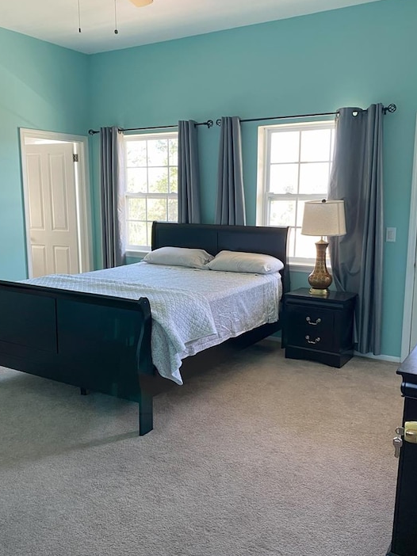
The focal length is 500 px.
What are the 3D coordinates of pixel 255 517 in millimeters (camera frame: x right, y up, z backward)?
(211, -1074, -2190)

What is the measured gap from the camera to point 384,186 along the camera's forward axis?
4268 millimetres

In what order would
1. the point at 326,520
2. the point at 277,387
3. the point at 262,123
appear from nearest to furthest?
the point at 326,520
the point at 277,387
the point at 262,123

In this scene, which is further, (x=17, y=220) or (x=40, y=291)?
(x=17, y=220)

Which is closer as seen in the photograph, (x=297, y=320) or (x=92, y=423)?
(x=92, y=423)

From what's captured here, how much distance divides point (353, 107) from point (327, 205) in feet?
2.94

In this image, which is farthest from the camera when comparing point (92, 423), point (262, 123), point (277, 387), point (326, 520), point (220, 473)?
point (262, 123)

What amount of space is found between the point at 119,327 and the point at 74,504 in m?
1.06

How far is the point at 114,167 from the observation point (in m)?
5.67

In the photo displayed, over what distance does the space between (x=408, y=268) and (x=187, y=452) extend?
2562 millimetres

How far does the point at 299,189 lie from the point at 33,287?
8.72 ft

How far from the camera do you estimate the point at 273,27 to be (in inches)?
183

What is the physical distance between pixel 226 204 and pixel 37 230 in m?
2.52

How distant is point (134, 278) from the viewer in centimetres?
424

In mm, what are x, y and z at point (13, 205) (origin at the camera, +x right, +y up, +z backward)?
(-1992, 737, -5135)

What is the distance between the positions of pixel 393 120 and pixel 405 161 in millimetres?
358

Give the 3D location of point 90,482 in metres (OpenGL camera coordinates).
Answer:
(-0.59, -1.03, -2.49)

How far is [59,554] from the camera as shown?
1975mm

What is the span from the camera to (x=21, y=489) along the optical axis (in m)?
2.42

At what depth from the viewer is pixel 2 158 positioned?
197 inches

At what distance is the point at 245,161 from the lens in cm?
497

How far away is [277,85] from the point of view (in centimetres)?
470

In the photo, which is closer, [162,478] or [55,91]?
[162,478]
